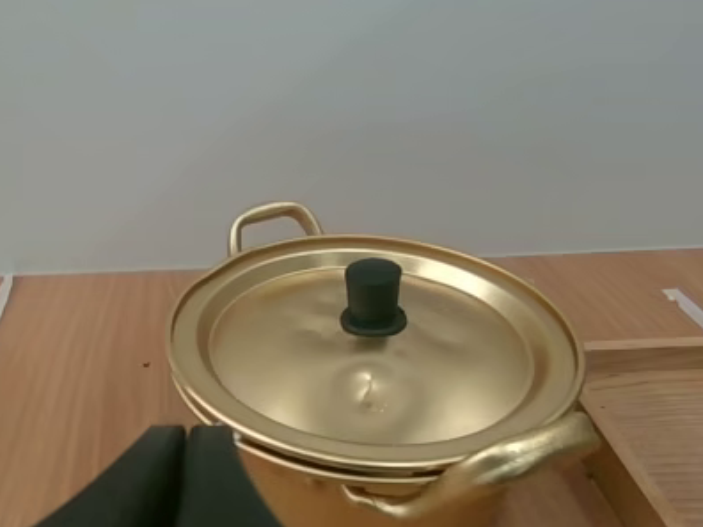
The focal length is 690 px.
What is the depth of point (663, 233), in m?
0.507
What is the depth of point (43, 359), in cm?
40.4
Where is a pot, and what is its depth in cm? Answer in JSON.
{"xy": [389, 378], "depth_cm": 26.1}
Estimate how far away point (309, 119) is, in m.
0.451
